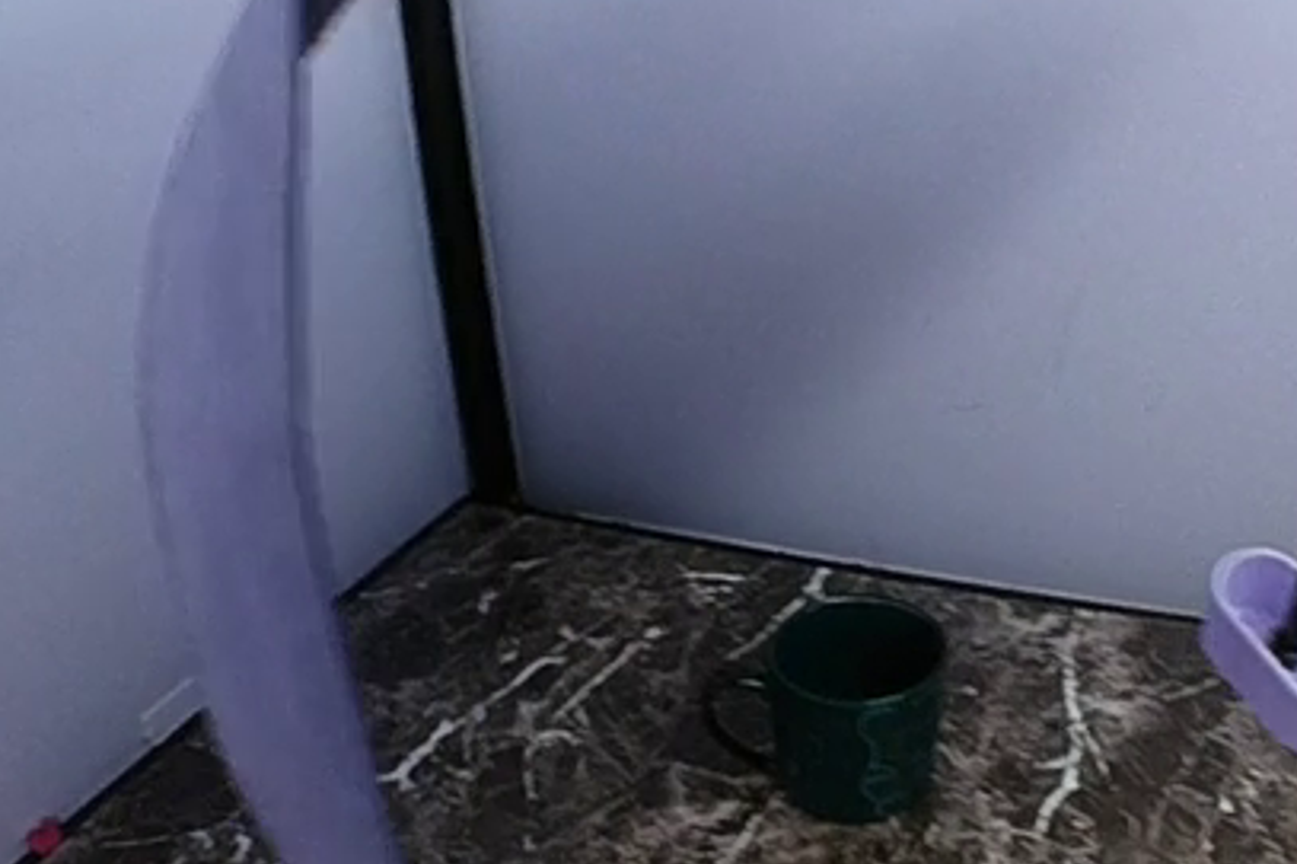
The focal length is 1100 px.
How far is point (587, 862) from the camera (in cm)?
50.9
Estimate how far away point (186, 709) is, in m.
0.648
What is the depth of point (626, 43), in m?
0.735
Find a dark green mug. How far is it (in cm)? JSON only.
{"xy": [868, 776], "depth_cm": 49.7}
